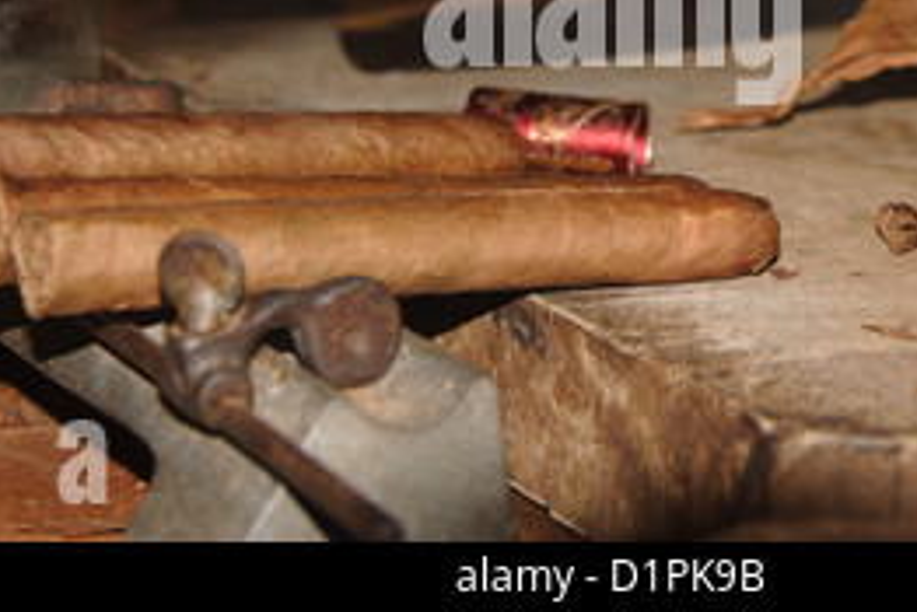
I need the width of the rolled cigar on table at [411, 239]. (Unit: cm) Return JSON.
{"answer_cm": 1.7}
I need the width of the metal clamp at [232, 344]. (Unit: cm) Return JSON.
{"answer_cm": 3.4}
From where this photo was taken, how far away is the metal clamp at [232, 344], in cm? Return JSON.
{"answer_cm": 46.8}
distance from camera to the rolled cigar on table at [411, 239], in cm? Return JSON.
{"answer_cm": 49.5}
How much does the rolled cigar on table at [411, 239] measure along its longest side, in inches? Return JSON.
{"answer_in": 5.3}
